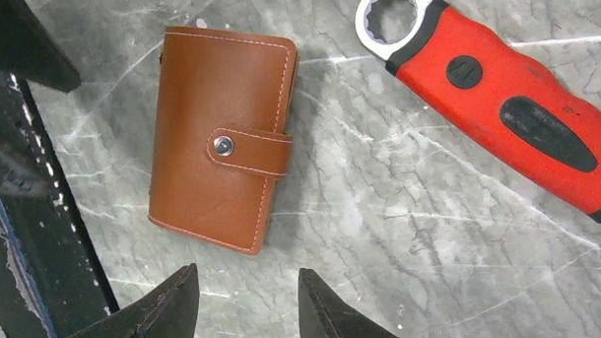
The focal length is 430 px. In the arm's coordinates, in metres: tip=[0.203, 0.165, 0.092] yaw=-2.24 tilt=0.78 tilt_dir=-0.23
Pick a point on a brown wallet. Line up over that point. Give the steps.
Brown wallet: at (224, 145)
Going straight down, the gripper lands at: (315, 232)
Offset right in the picture ≈ -0.037 m
Offset up in the picture ≈ 0.046 m
Picture right, in the arm's axes = (cos(yaw), sin(yaw)) = (cos(-2.24), sin(-2.24)) = (-0.620, -0.784)
Picture up, in the arm's axes = (-sin(yaw), cos(yaw)) = (0.784, -0.620)
Move = offset right × picture right + offset up × picture up = -0.037 × (-0.620, -0.784) + 0.046 × (0.784, -0.620) = (0.059, 0.000) m
Goal = tip + move = (0.203, 0.165) + (0.059, 0.000) = (0.262, 0.165) m
Distance to move = √(0.059² + 0.000²) = 0.059 m
Lined up to begin with (within 0.02 m)? 0.059 ≥ 0.02, so no
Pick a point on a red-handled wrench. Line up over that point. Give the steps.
Red-handled wrench: at (490, 88)
Going straight down, the gripper lands at: (315, 232)
Offset right in the picture ≈ 0.076 m
Offset up in the picture ≈ 0.068 m
Picture right, in the arm's axes = (cos(yaw), sin(yaw)) = (cos(-2.24), sin(-2.24)) = (-0.620, -0.784)
Picture up, in the arm's axes = (-sin(yaw), cos(yaw)) = (0.784, -0.620)
Move = offset right × picture right + offset up × picture up = 0.076 × (-0.620, -0.784) + 0.068 × (0.784, -0.620) = (0.006, -0.102) m
Goal = tip + move = (0.203, 0.165) + (0.006, -0.102) = (0.209, 0.063) m
Distance to move = √(0.006² + (-0.102)²) = 0.102 m
Lined up to begin with (within 0.02 m)? 0.102 ≥ 0.02, so no
